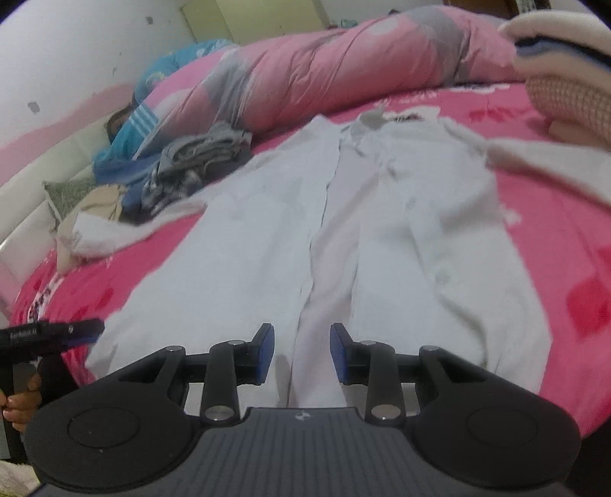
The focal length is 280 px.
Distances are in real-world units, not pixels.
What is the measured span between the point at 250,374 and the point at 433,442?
6.8 cm

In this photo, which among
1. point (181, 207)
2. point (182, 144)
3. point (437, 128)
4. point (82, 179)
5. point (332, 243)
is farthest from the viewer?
point (82, 179)

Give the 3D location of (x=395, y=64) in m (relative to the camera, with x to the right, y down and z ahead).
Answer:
(0.230, -0.501, 0.570)

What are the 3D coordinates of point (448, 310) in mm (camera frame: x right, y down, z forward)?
(88, 29, 157)

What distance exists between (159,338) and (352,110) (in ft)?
2.190

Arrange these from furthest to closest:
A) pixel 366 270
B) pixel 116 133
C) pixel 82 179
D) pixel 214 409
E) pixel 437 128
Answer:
pixel 116 133, pixel 82 179, pixel 437 128, pixel 366 270, pixel 214 409

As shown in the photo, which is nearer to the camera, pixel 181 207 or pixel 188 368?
pixel 188 368

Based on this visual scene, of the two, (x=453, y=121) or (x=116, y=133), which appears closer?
(x=453, y=121)

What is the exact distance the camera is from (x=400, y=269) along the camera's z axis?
0.196m

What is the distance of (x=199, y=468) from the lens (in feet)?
0.136

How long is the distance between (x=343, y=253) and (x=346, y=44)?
651mm

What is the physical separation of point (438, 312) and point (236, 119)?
697mm

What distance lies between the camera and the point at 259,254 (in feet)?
0.935

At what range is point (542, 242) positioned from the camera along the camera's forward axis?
6.47 inches

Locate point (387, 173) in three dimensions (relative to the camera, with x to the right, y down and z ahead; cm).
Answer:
(9.1, -9.8, 29.4)

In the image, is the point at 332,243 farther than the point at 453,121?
No

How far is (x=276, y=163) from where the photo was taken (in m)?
0.500

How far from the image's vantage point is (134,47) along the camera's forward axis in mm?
1273

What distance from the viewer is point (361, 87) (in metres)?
0.614

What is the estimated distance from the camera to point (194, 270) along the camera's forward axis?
0.309 metres

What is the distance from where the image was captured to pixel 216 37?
1.706 metres

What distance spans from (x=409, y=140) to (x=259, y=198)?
0.236m

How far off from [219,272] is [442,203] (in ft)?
0.729
